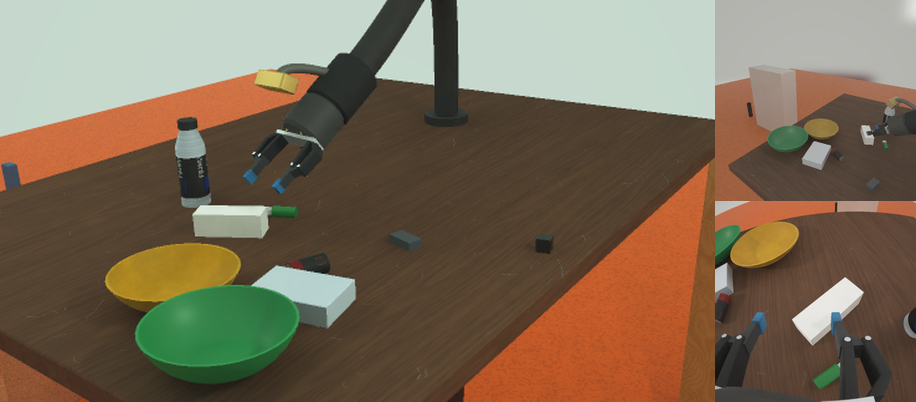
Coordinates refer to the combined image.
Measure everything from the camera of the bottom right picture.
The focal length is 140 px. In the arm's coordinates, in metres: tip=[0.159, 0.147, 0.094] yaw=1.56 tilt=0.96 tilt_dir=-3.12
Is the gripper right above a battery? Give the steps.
Battery: at (720, 308)
Where the gripper would land if it went straight down: (802, 330)
Offset right in the picture: about -0.149 m
Offset up in the picture: about 0.040 m
Picture right, in the arm's axes = (cos(yaw), sin(yaw)) = (cos(1.56), sin(1.56)) = (0.011, 1.000)
Picture up, in the arm's axes = (-sin(yaw), cos(yaw)) = (-1.000, 0.011)
Move = offset right * picture right + offset up * picture up = -0.149 * (0.011, 1.000) + 0.040 * (-1.000, 0.011) = (-0.042, -0.149) m
New position = tip + move = (0.159, 0.147) + (-0.042, -0.149) = (0.117, -0.002) m
Length of the move = sqrt((-0.042)^2 + (-0.149)^2) = 0.155 m
Lined up (within 0.02 m)? 0.155 >= 0.02, so no
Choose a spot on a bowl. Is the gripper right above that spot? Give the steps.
Bowl: at (764, 245)
Where the gripper would land if it went straight down: (802, 330)
Offset right in the picture: about -0.108 m
Offset up in the picture: about 0.219 m
Picture right, in the arm's axes = (cos(yaw), sin(yaw)) = (cos(1.56), sin(1.56)) = (0.011, 1.000)
Picture up, in the arm's axes = (-sin(yaw), cos(yaw)) = (-1.000, 0.011)
Move = offset right * picture right + offset up * picture up = -0.108 * (0.011, 1.000) + 0.219 * (-1.000, 0.011) = (-0.220, -0.106) m
New position = tip + move = (0.159, 0.147) + (-0.220, -0.106) = (-0.061, 0.041) m
Length of the move = sqrt((-0.220)^2 + (-0.106)^2) = 0.244 m
Lined up (within 0.02 m)? 0.244 >= 0.02, so no
